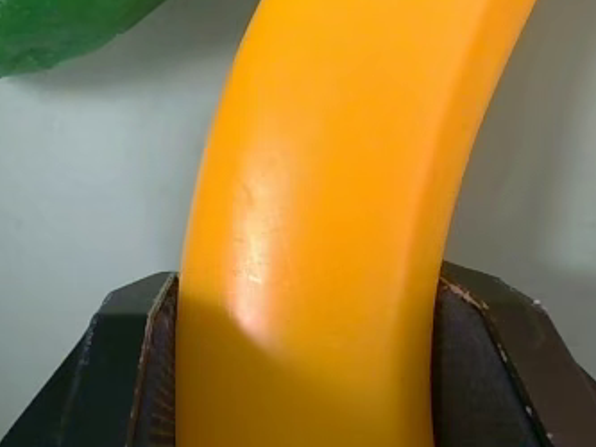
the banana at column 376, row 201 depth estimate (millimetres)	82
true distance point column 434, row 195 to the banana at column 376, row 201 (millimetres)	7
depth reading for point column 326, row 68 (millimetres)	84
sensor-to-point column 61, row 193 distance (millimetres)	120
point column 457, row 385 distance from point column 61, row 193 (millimetres)	74
